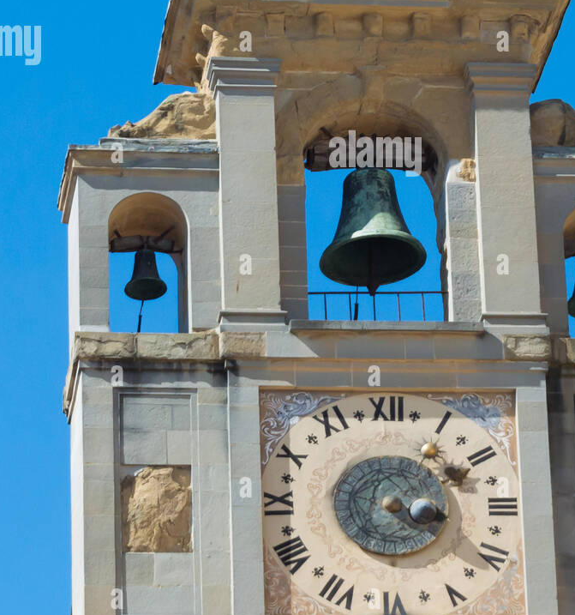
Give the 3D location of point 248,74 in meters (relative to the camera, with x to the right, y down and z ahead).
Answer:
(-0.43, -2.51, 37.71)

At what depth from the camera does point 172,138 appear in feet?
124

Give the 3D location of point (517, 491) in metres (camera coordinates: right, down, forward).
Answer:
(2.38, 1.91, 36.35)

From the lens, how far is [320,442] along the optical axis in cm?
3629

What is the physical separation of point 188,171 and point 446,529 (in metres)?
4.77

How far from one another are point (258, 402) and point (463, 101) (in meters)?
4.37

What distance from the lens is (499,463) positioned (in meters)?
36.5

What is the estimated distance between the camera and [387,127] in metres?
38.5

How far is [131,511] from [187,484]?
638 mm

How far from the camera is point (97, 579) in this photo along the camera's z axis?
3542 centimetres

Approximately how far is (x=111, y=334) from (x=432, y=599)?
431 cm

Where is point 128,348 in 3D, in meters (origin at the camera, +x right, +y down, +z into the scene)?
(-1.64, 0.43, 36.37)

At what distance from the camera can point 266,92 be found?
37712mm

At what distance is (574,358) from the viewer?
121ft

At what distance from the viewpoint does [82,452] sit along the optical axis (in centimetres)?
3594

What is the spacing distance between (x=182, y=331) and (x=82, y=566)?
9.94 ft

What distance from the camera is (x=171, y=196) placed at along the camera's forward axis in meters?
37.3

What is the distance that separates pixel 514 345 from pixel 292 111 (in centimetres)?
363
